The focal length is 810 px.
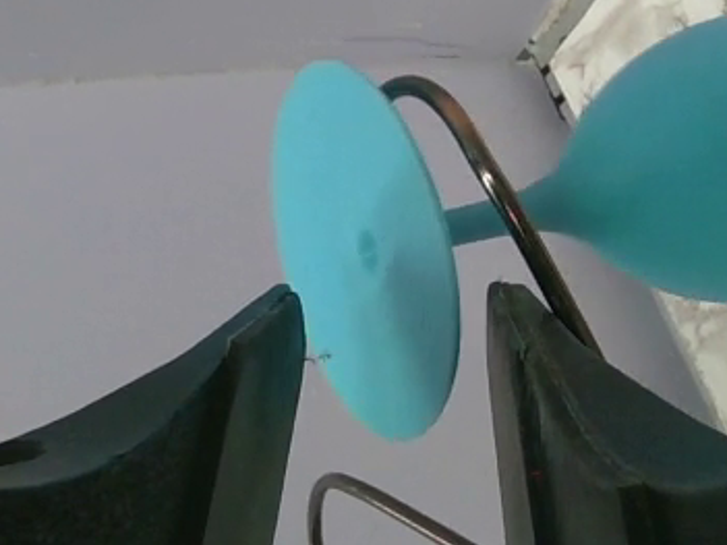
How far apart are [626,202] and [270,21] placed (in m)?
0.436

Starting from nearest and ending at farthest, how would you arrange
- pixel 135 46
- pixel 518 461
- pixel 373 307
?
pixel 518 461 → pixel 373 307 → pixel 135 46

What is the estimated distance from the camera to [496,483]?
49.9cm

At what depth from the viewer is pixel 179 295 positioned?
0.494 metres

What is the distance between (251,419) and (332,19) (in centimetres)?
49.5

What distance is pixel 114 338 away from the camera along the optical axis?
0.471 meters

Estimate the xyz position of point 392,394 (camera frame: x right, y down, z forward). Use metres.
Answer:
(0.005, 0.022, 0.148)

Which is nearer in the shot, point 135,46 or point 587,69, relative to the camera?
point 135,46

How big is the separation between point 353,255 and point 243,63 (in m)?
0.456

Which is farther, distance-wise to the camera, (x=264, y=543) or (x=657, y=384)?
(x=657, y=384)

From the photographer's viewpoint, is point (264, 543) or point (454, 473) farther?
point (454, 473)

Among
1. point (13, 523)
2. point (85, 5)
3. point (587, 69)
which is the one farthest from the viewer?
point (587, 69)

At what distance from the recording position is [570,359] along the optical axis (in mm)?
102

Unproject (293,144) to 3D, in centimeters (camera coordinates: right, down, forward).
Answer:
(-1.5, -2.7, 17.2)

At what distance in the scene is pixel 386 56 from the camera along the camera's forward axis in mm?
626

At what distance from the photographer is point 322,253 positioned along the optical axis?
0.169 metres

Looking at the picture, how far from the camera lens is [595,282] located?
0.588m

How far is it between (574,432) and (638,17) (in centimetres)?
51.1

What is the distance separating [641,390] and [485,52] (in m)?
0.605

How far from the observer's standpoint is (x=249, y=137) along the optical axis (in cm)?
56.1

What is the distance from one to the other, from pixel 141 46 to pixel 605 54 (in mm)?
320

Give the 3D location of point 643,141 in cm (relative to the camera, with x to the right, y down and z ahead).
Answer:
(5.7, -2.7, 16.1)

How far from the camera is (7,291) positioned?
0.465 meters
